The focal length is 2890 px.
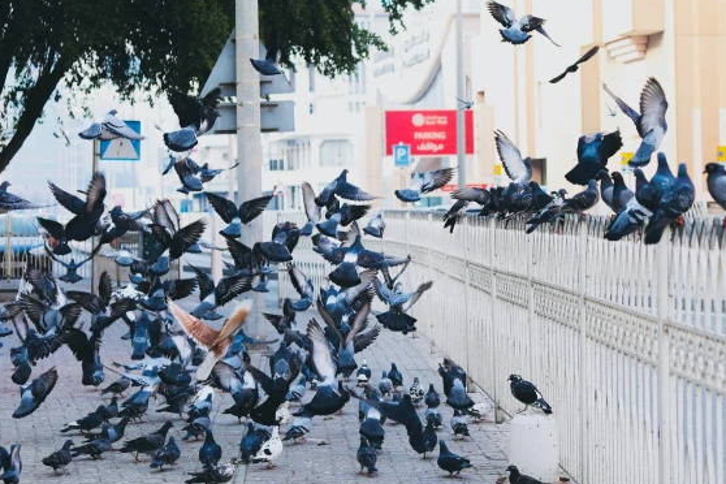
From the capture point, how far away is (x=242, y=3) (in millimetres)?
32372

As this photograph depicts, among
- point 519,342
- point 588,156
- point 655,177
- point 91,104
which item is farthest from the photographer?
point 91,104

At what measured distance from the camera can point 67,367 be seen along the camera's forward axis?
107 ft

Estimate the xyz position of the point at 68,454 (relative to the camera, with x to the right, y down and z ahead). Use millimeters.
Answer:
(-1943, 1402, 19086)

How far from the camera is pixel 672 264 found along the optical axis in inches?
473

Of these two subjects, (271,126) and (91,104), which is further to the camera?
(91,104)

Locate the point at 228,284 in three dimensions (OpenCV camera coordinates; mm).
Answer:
(-1111, 349, 23880)

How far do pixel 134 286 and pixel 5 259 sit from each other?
35525 mm

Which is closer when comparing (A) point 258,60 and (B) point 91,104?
(A) point 258,60

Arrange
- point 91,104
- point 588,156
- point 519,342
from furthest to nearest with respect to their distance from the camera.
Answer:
1. point 91,104
2. point 519,342
3. point 588,156

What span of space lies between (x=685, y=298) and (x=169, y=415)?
13.8 m

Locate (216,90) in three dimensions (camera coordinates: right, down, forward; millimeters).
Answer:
(-1484, -1536, 29370)

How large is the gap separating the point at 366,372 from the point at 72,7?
1917 centimetres

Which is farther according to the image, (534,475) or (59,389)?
(59,389)

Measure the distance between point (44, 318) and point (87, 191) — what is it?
2629mm

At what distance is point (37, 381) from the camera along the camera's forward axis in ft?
71.0

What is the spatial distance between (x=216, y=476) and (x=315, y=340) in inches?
84.3

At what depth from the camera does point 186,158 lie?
85.9ft

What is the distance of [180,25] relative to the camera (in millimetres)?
46989

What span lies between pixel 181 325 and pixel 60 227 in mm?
2466

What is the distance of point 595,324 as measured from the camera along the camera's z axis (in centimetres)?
1531

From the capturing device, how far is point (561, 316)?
17.4 meters

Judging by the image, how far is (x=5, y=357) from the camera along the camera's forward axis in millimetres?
34562
